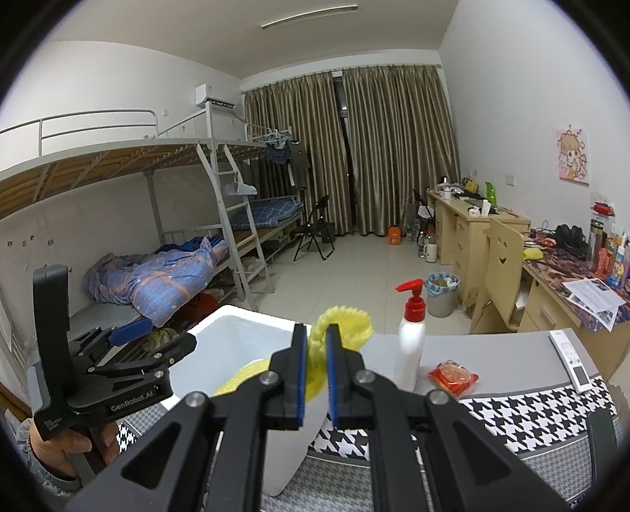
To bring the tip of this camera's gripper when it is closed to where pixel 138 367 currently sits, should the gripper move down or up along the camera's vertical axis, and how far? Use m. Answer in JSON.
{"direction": "down", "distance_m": 0.036}

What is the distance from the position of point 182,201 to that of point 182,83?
1.69m

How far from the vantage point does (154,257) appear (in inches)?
67.48

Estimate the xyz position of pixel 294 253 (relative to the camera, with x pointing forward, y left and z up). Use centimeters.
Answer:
(331.7, 28.7, 20.9)

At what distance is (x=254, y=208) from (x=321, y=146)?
4.640ft

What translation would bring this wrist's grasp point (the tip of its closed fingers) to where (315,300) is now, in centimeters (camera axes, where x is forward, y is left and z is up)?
(198.0, 0.1, -24.7)

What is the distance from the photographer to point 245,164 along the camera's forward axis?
12.086 ft

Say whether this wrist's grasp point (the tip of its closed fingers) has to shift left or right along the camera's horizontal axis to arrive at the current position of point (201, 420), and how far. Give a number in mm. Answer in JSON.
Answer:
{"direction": "left", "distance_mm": 34}

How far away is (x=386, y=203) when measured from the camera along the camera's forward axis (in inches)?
136.57

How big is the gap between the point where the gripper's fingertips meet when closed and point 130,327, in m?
0.21

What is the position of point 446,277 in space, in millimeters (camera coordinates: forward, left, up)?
(1597, -970, -71)

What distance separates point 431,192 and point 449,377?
3.08 meters

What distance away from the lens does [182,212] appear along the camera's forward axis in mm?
2533

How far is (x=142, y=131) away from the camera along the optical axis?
5.899 feet

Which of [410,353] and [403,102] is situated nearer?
[410,353]

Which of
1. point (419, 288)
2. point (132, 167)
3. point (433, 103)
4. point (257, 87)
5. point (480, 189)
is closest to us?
point (419, 288)

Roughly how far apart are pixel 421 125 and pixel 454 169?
32.42 inches

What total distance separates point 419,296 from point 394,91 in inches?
149.17

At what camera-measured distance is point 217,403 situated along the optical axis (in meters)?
0.07

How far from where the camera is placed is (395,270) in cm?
246.2

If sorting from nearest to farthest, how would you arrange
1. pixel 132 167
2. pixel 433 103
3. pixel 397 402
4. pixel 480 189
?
pixel 397 402, pixel 132 167, pixel 480 189, pixel 433 103

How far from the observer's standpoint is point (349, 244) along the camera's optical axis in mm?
3432

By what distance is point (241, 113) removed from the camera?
343.2 cm

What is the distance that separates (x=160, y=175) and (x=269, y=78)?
2.59m

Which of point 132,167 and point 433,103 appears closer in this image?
point 132,167

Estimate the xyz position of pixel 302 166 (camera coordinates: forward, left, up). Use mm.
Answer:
(3421, 185, 1537)

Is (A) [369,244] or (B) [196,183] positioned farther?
(A) [369,244]
